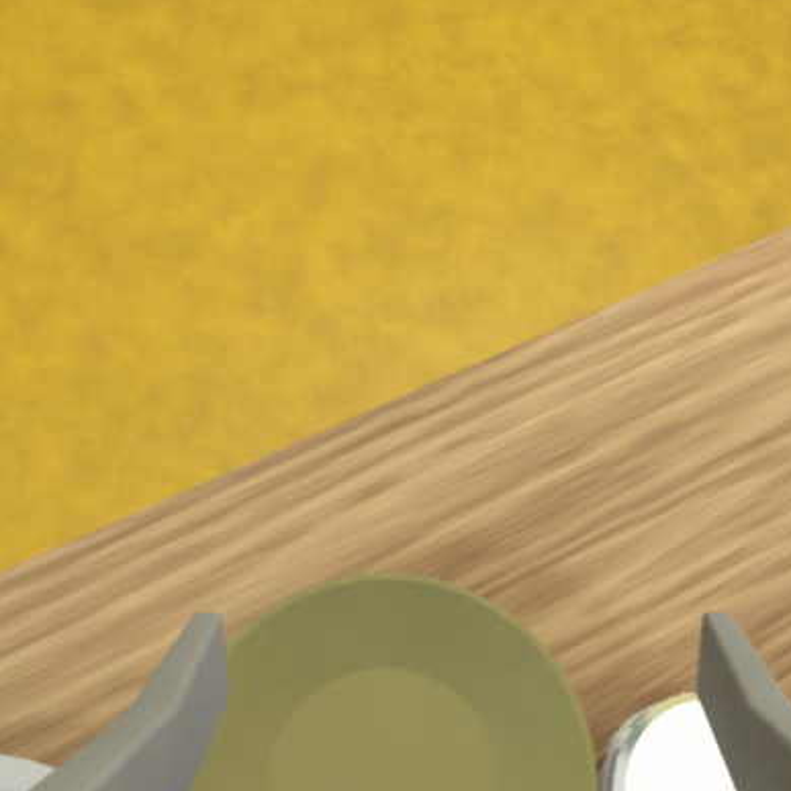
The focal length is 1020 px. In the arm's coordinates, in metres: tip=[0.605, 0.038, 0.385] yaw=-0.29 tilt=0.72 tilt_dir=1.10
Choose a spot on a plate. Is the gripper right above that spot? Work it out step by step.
Plate: pixel (387, 787)
Where the gripper would land if lowered straight down: (357, 780)
Offset right in the picture: about 0.012 m
Offset up in the picture: about -0.003 m
Picture right, in the arm's axes = (cos(yaw), sin(yaw)) = (cos(-0.29), sin(-0.29)) = (0.958, -0.286)
Picture up, in the arm's axes = (-sin(yaw), cos(yaw)) = (0.286, 0.958)
Move = offset right * picture right + offset up * picture up = 0.012 * (0.958, -0.286) + (-0.003) * (0.286, 0.958) = (0.011, -0.006) m
Target = tip + move = (0.605, 0.038) + (0.011, -0.006) = (0.616, 0.032) m
Distance to move = sqrt(0.011^2 + (-0.006)^2) = 0.013 m
Lined up (within 0.02 m)? 0.013 < 0.02, so yes
